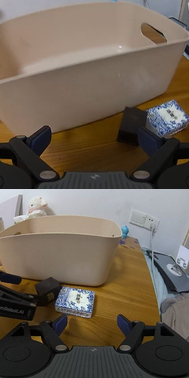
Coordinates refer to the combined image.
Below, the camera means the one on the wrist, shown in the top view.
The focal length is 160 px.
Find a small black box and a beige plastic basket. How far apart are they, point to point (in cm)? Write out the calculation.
Small black box: pixel (132, 122), depth ≈ 19.5 cm
Beige plastic basket: pixel (77, 83), depth ≈ 14.9 cm
Difference in the image plane ≈ 7.9 cm
Depth difference = 19.5 - 14.9 = 4.6 cm
Distance = √(difference in the image plane² + depth difference²) = √(7.9² + 4.6²) = 9.1 cm
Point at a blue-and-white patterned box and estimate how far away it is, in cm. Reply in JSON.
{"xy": [169, 117], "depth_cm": 20.8}
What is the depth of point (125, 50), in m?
0.361
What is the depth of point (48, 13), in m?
0.274
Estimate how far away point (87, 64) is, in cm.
13.7
